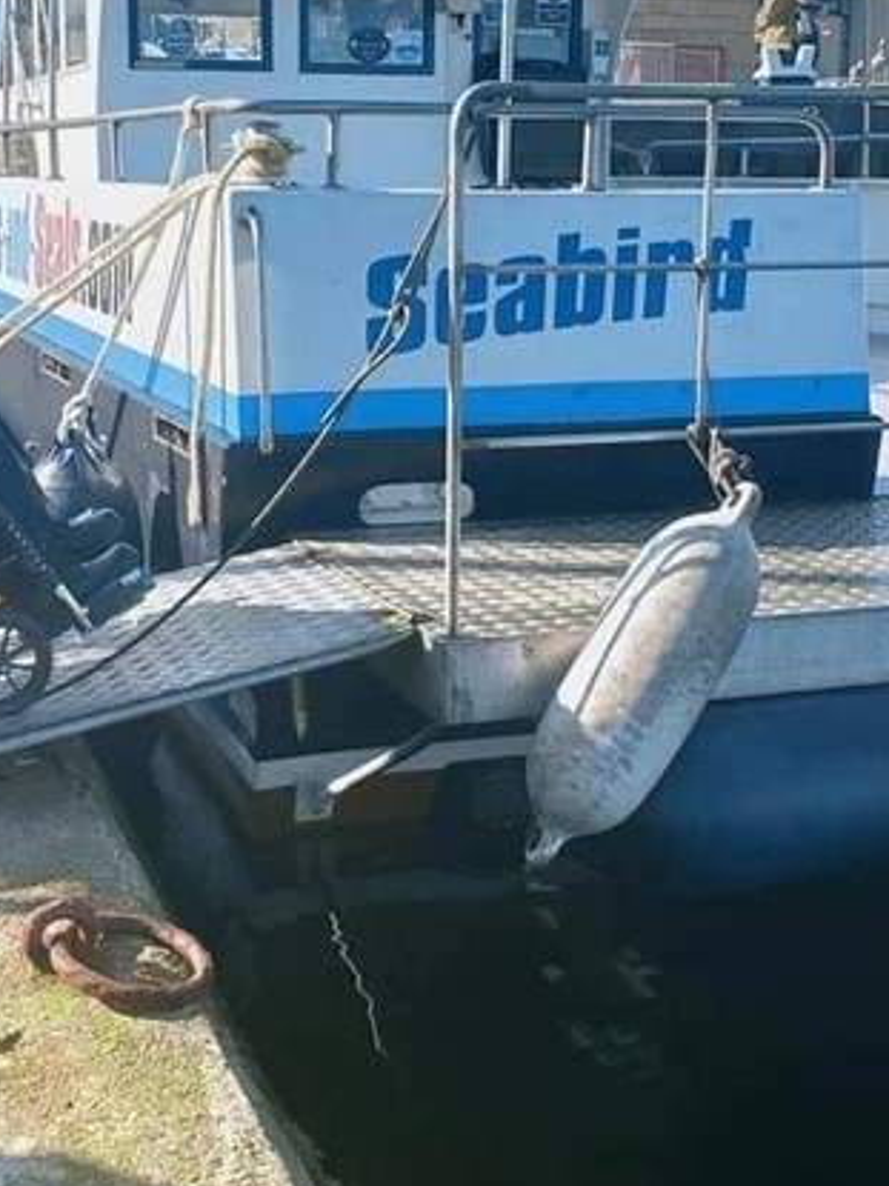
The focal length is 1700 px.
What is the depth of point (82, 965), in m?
3.209
